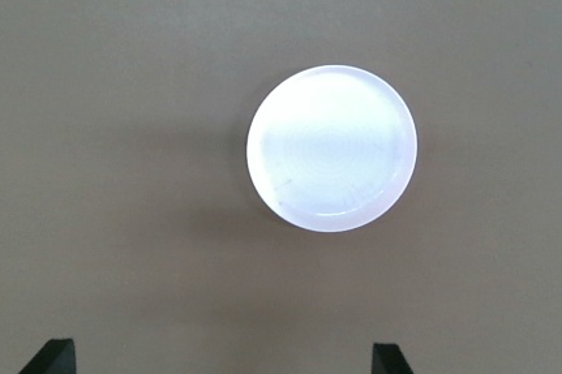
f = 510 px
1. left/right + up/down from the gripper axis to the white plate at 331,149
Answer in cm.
9.3 to the right and 3.8 up
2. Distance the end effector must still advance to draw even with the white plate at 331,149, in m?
0.406
